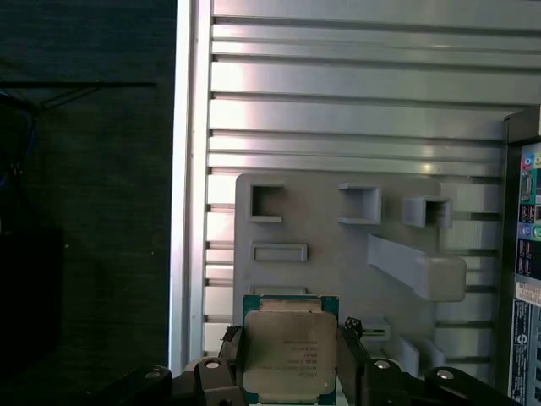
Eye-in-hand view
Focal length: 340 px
<question>How far back from the lens is the spot at pixel (21,189), in cm?</question>
<answer>~115 centimetres</answer>
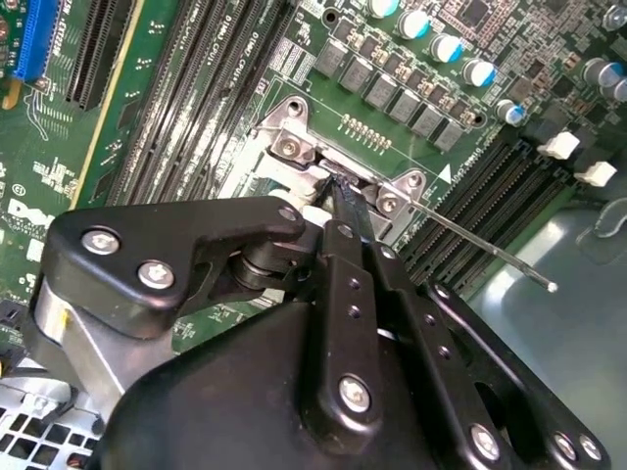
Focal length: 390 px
<question>How far back from the lens is the spot at pixel (579,190), in cm?</question>
<answer>~16 centimetres</answer>
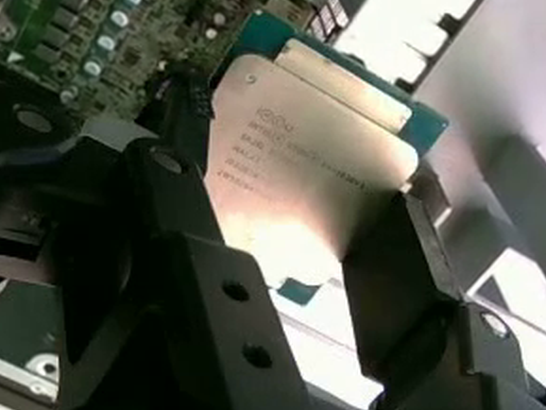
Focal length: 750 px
<question>How far back from the lens is the spot at pixel (426,286), in cm?</question>
<answer>~13 centimetres</answer>
